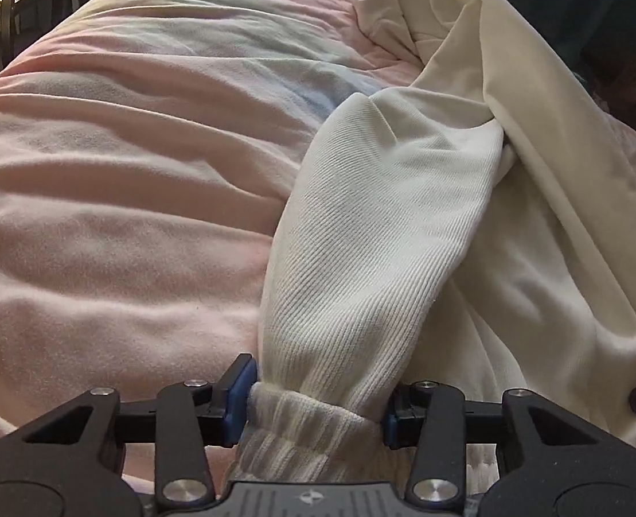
[request] How far would I have to move to get from the bed at x=90, y=185 to the spot at pixel x=419, y=128 in a straight line? (in inches) Round it. Format: JSON
[reply] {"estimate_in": 8}
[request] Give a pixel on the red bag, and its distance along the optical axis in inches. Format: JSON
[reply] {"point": null, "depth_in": null}
